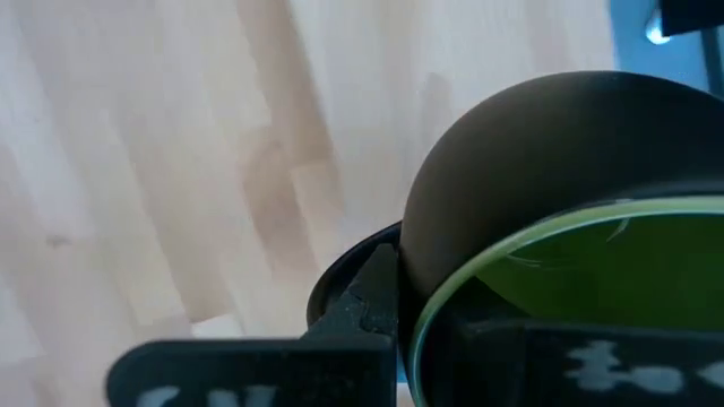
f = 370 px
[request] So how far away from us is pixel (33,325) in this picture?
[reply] ~13.9 in
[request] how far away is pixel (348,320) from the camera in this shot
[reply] ~2.5 in
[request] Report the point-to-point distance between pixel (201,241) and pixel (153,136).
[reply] ~4.4 in
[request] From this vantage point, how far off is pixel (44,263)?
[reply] ~13.7 in
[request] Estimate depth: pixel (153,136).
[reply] ~13.7 in
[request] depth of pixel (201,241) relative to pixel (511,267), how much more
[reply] ~9.0 in
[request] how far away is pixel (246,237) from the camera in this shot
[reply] ~14.6 in
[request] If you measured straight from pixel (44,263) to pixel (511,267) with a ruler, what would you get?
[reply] ~16.4 in
